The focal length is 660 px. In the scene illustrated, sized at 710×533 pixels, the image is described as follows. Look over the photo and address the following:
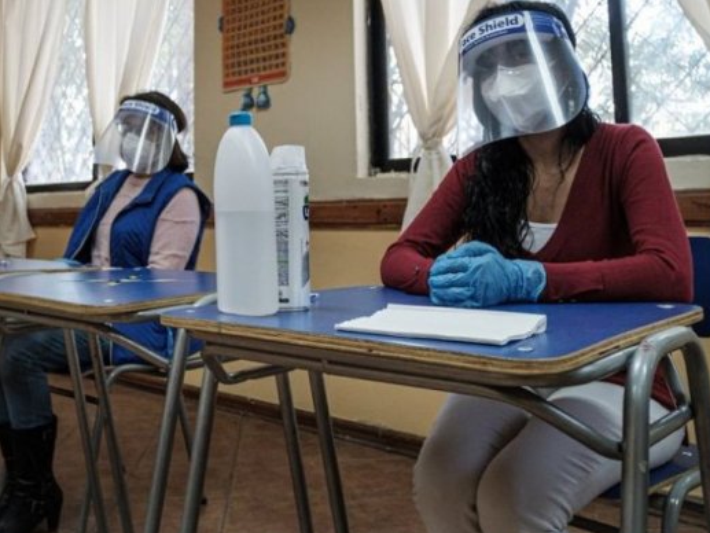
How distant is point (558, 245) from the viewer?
1.10 meters

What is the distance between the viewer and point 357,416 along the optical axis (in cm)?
238

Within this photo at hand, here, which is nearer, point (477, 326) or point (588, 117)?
point (477, 326)

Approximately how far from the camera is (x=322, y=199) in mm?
2462

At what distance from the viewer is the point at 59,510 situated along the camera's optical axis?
1693 millimetres

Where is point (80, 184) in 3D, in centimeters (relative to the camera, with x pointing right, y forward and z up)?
(-154, 362, 46)

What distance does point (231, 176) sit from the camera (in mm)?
841

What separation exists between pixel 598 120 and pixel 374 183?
120cm

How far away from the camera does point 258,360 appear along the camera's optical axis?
0.76 meters

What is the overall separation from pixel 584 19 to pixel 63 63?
2988mm

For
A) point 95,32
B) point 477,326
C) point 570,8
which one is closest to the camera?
point 477,326

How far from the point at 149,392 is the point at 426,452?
230 cm

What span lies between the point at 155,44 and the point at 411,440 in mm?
2127

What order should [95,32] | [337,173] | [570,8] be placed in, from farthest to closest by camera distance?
[95,32], [337,173], [570,8]

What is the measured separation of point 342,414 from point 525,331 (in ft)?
6.01

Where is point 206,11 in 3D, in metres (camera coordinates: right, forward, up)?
(-0.65, 2.83, 1.11)

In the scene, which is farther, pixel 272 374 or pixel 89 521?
pixel 89 521

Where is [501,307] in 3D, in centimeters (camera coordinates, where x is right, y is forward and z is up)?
(19, 88, -5)

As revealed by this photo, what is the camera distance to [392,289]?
43.1 inches

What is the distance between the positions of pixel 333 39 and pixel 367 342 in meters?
2.01

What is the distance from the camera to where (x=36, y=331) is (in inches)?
59.9

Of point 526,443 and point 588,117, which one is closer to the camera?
point 526,443

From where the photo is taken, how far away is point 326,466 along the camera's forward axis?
1206 mm
